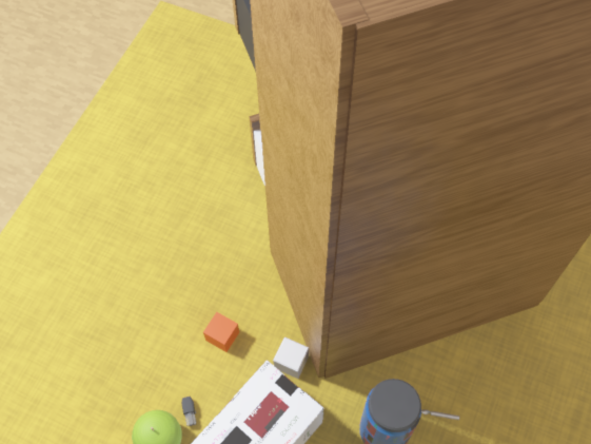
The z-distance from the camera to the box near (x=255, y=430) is 92 cm.
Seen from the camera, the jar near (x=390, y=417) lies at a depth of 87 cm.
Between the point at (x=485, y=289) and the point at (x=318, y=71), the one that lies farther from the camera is the point at (x=485, y=289).
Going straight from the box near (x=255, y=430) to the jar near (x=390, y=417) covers 16 cm.
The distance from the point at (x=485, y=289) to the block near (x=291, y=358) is 26 cm.
